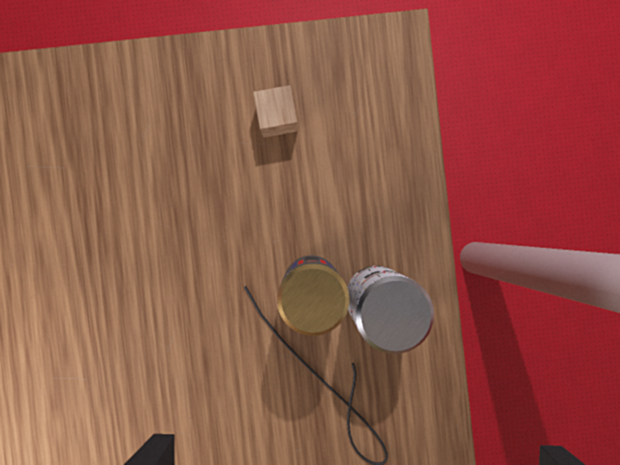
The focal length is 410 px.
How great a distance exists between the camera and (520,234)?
3.913 feet

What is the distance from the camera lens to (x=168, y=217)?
19.30 inches

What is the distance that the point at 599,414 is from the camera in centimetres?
120.2

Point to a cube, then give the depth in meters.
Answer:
[276,110], 0.449 meters

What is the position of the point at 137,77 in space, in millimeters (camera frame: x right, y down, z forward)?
(-205, -184, 488)

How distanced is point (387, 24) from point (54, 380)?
58.1 cm

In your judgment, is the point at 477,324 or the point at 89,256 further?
the point at 477,324

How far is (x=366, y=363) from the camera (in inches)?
19.51

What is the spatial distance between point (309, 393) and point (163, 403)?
0.176m

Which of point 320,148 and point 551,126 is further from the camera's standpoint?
point 551,126

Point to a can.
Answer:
(313, 296)

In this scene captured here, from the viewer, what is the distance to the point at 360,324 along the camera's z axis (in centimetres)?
38.5

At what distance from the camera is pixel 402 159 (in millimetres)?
493

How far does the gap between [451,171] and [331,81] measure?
0.796 meters

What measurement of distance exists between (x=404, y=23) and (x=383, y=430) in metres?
0.489

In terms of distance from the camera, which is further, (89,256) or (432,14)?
(432,14)

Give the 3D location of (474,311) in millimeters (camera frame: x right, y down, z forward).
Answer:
(476, 229, 1194)

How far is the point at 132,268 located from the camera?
49.0 centimetres

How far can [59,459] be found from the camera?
0.492 meters
